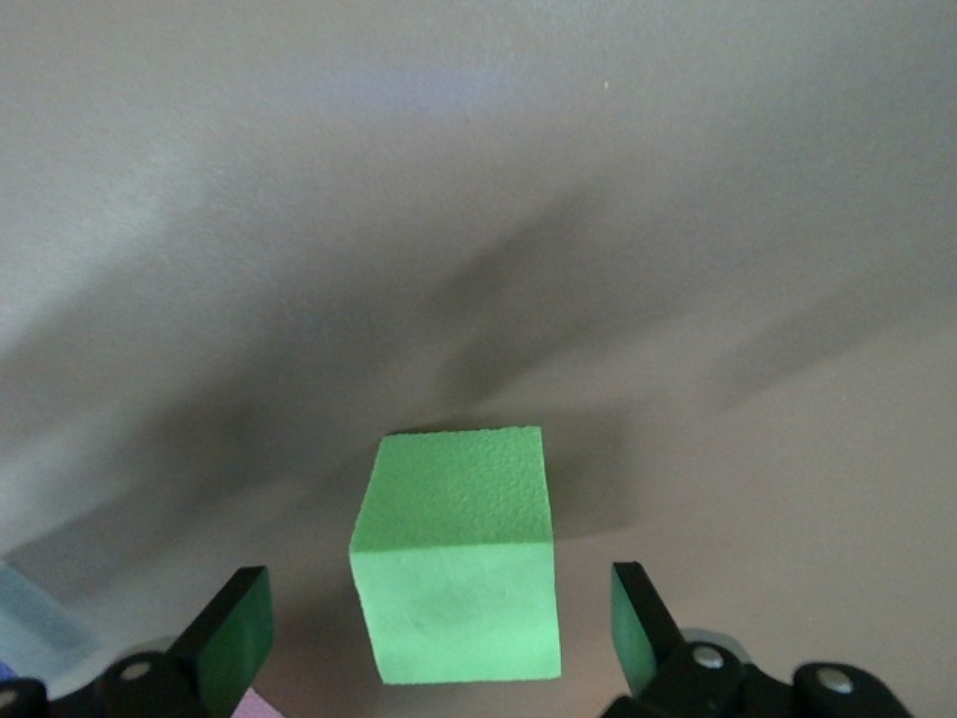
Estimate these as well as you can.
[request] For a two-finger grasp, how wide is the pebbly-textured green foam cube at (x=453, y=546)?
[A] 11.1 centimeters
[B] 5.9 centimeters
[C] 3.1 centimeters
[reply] [B]
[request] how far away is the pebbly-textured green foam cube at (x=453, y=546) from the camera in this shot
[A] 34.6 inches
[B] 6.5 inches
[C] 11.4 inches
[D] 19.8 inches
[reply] [B]
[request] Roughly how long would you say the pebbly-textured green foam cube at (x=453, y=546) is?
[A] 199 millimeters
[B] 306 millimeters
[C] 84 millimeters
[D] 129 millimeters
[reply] [C]
